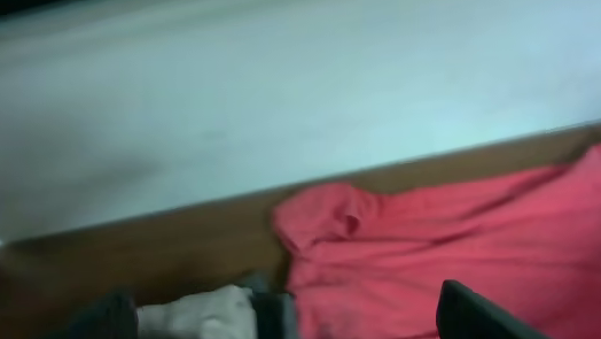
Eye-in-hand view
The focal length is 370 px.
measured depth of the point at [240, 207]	69 cm
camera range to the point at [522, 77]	56 cm
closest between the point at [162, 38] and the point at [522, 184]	the point at [162, 38]
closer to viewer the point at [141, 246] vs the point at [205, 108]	the point at [205, 108]
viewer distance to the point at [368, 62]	50 cm
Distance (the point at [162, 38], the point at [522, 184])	60 cm
